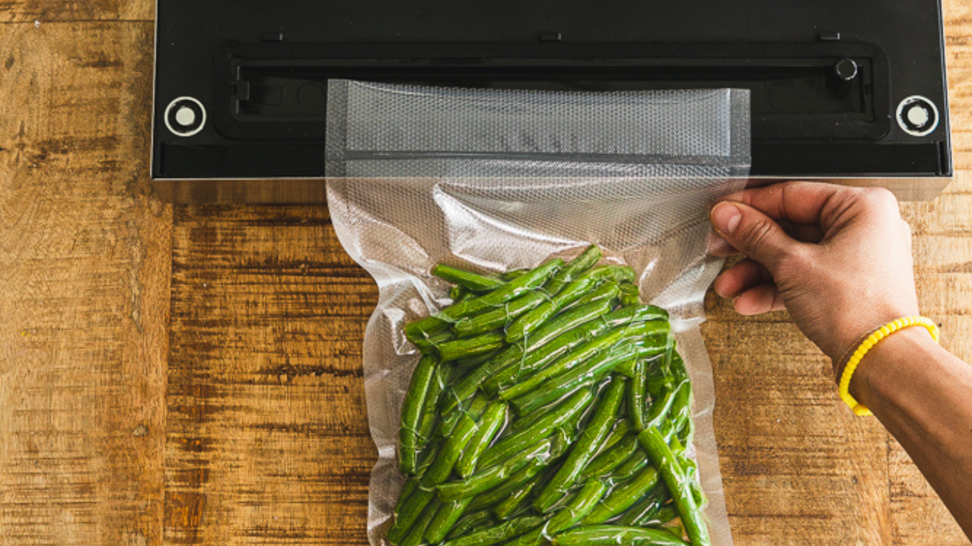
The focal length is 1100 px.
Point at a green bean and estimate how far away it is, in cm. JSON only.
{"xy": [560, 344], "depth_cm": 56.1}
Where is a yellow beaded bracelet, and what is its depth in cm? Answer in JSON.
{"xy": [868, 347], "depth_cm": 54.8}
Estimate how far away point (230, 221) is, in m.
0.648
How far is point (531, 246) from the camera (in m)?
0.595
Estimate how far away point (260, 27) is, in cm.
60.8
